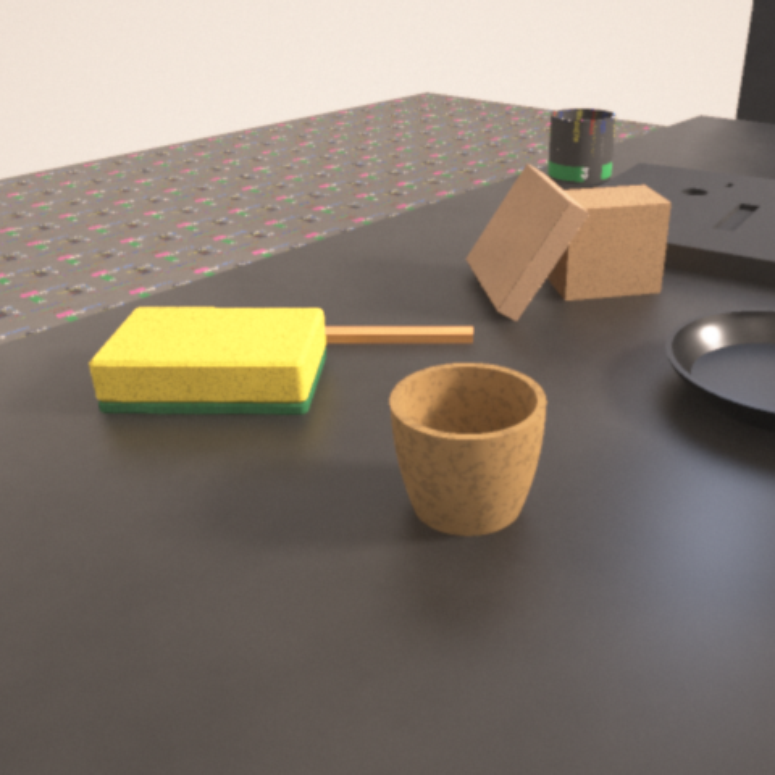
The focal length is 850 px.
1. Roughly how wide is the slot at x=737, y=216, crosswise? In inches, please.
Approximately 0.6 in.
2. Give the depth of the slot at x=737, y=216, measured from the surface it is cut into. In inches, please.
Approximately 0.2 in.
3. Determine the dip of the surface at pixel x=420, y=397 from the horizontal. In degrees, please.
Approximately 87 degrees.
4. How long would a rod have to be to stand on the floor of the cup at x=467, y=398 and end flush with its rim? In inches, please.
Approximately 1.8 in.
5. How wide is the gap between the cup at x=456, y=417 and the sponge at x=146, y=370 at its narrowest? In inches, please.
Approximately 2.9 in.
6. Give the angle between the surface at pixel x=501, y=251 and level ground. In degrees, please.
Approximately 57 degrees.
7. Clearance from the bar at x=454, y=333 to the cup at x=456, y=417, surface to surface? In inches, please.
Approximately 4.8 in.
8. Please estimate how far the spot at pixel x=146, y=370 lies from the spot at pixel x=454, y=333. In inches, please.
Approximately 6.5 in.
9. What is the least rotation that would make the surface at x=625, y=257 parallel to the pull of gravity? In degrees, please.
Approximately 0 degrees.
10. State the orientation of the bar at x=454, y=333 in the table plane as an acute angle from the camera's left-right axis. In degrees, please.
Approximately 5 degrees.
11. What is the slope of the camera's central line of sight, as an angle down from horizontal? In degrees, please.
Approximately 28 degrees.
